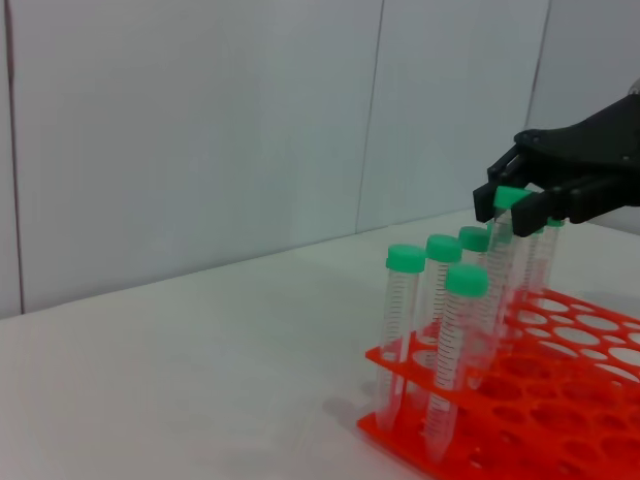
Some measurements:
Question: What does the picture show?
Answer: A black gripper holds a green-capped tube at a red rack containing several similar tubes, on a white surface.

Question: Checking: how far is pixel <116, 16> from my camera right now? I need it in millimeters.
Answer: 481 millimeters

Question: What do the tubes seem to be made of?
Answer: The tubes seem to be made of clear plastic.

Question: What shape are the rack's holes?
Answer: Round

